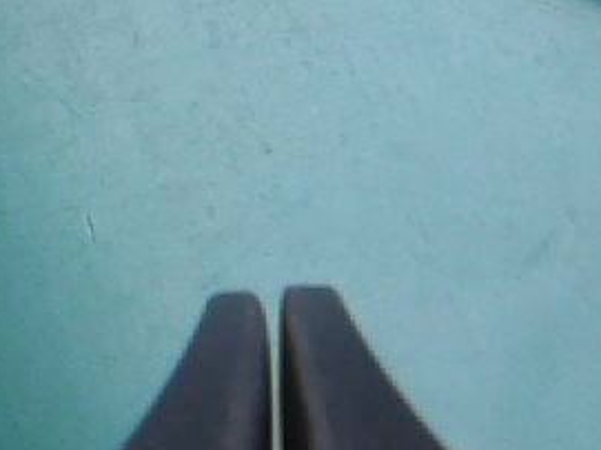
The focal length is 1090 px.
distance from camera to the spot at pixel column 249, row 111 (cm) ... 36.8
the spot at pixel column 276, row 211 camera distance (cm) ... 35.8
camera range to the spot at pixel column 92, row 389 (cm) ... 33.7
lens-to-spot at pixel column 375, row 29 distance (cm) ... 38.1
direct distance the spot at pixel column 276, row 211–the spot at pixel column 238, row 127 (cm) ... 3.2
